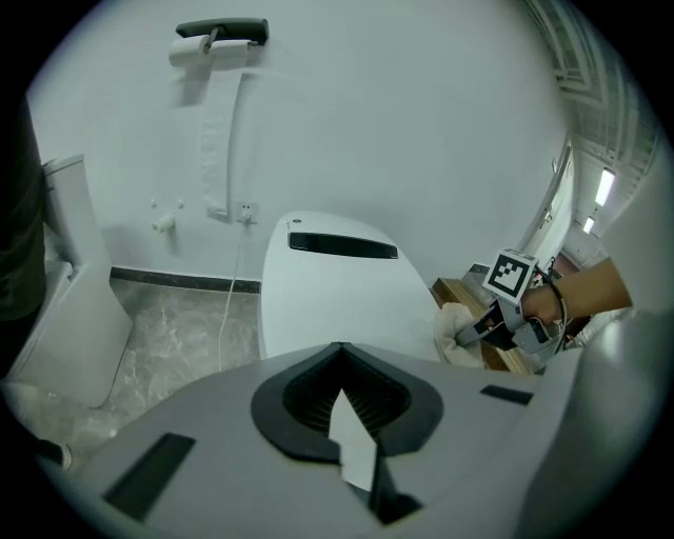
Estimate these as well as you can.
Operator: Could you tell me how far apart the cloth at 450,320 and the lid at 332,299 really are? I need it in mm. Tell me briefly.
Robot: 231 mm or so.
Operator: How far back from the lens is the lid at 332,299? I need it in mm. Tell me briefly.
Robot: Close to 271 mm.
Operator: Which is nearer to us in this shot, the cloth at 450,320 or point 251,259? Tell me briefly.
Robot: The cloth at 450,320, I think.
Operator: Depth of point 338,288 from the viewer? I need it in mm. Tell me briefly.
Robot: Roughly 291 mm.
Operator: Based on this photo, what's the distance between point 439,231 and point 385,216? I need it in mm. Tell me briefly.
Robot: 387 mm or so.
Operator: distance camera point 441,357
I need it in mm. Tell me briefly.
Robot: 244 mm or so.
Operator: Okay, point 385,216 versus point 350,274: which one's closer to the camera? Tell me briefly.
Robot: That would be point 350,274.
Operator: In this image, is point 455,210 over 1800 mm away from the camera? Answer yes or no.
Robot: no
